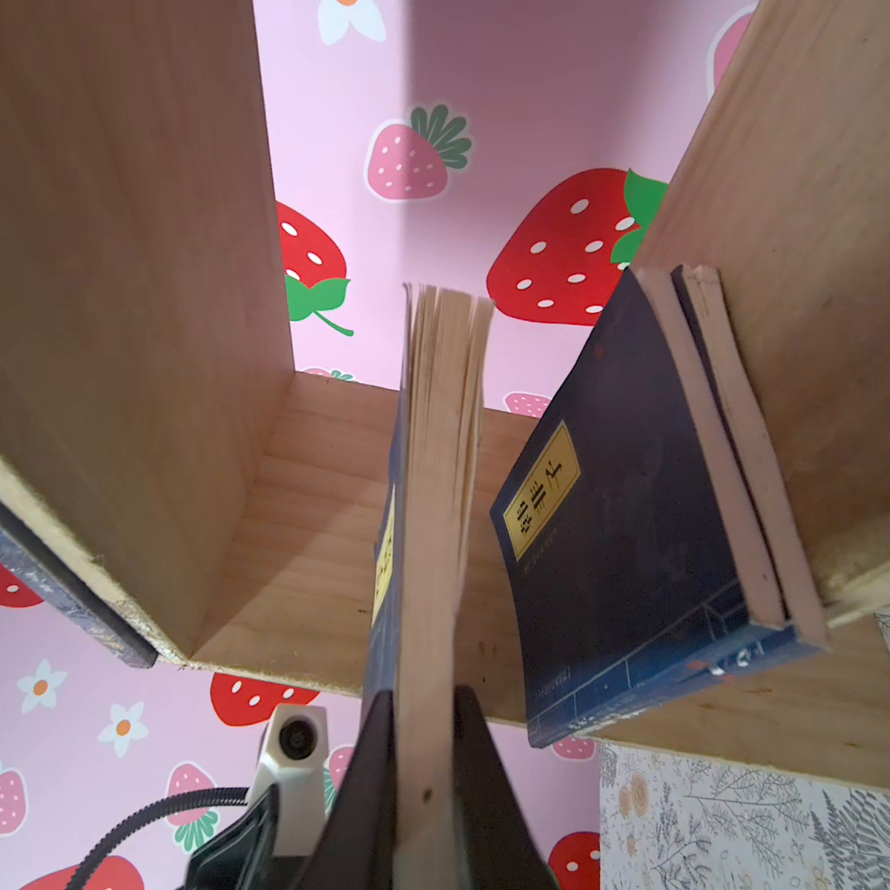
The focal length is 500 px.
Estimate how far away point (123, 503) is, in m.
0.179
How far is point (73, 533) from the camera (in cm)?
15.4
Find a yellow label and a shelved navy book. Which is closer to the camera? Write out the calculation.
Yellow label: at (555, 471), depth ≈ 24.6 cm
Shelved navy book: at (654, 558), depth ≈ 16.4 cm
Comparison: 16.4 < 24.6
Answer: shelved navy book
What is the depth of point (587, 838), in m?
0.697
